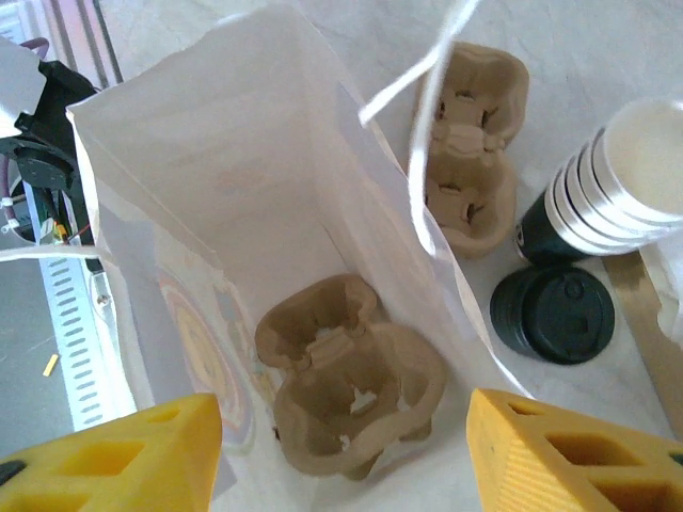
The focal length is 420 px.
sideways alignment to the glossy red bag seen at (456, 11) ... no glossy red bag visible
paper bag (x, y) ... (245, 181)
